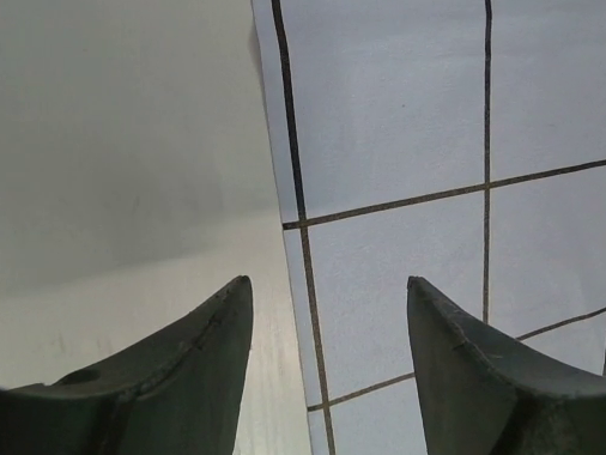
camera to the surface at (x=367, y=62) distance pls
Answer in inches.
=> About 6.5 in.
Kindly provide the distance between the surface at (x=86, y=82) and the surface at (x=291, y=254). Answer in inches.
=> They're about 3.4 in apart.
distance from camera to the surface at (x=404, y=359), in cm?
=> I'd estimate 20.7 cm.
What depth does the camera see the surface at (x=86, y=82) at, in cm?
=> Close to 14.3 cm.
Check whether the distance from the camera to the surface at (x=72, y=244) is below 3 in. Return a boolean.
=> False
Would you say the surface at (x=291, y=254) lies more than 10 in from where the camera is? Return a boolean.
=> False
